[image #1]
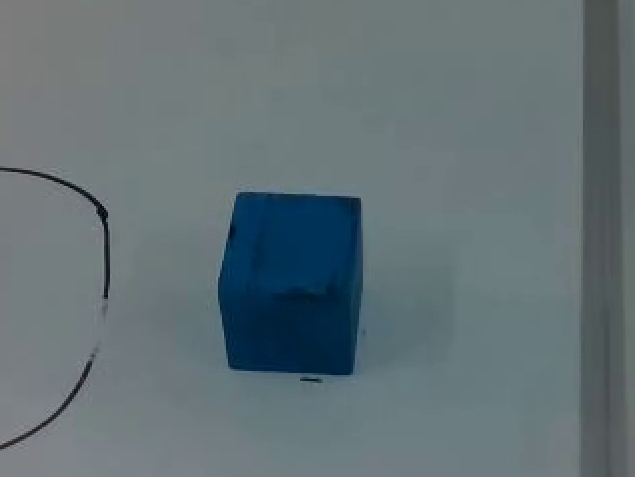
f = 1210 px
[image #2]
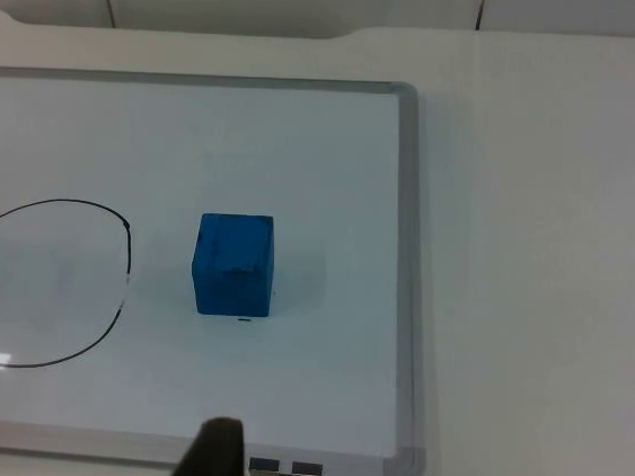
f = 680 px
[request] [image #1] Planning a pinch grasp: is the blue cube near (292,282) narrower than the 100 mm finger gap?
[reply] yes
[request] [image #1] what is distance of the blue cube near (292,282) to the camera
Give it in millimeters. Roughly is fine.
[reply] The blue cube near (292,282) sits about 442 mm away.
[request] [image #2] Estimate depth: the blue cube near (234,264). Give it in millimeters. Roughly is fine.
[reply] Depth: 442 mm.
